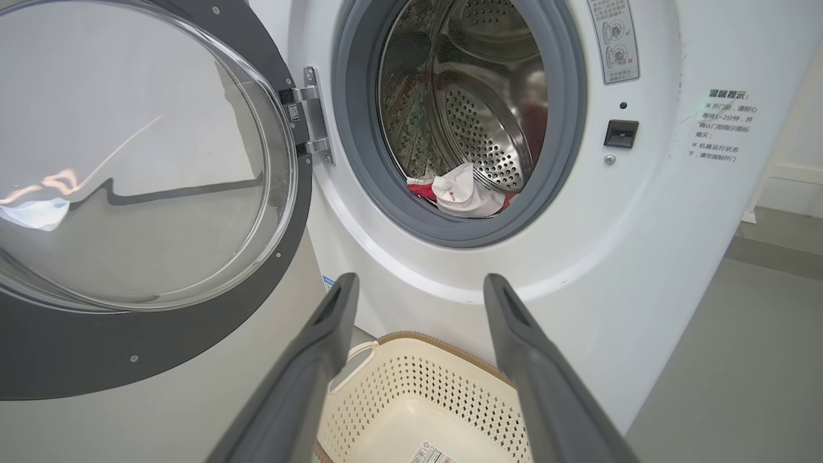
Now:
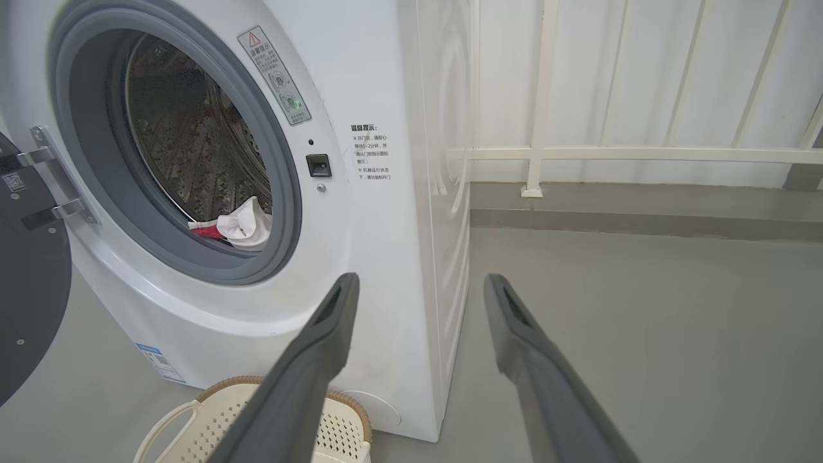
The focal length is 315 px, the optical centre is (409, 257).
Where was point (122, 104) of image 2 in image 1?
[379, 55]
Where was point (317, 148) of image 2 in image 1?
[627, 114]
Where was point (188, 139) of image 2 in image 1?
[401, 100]
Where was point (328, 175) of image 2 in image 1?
[628, 146]
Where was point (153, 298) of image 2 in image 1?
[359, 241]
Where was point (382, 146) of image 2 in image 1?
[744, 120]
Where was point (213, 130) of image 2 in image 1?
[420, 94]
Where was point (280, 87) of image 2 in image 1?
[612, 39]
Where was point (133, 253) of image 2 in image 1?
[354, 197]
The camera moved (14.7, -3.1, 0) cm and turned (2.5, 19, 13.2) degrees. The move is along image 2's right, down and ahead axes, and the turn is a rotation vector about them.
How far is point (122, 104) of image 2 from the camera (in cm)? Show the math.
Same point in image 1: (379, 55)
Lens distortion: too large to triangulate
Depth: about 43.0 cm
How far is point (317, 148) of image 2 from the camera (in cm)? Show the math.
Same point in image 1: (627, 114)
Lens distortion: small
With the camera's turn undone = (627, 114) rotated by (-2.5, -19, -13.2) degrees = (466, 120)
Shift in x = 466 - 317 = 149 px
Pixels from centre = 466 - 409 = 57 px
Depth = (focal length * move right - pixels from centre * move ahead) / shift = (315 * 14.7 - 57 * 0) / 149 = (4630.5 - 0) / 149 = 4630.5 / 149 = 31.1 cm
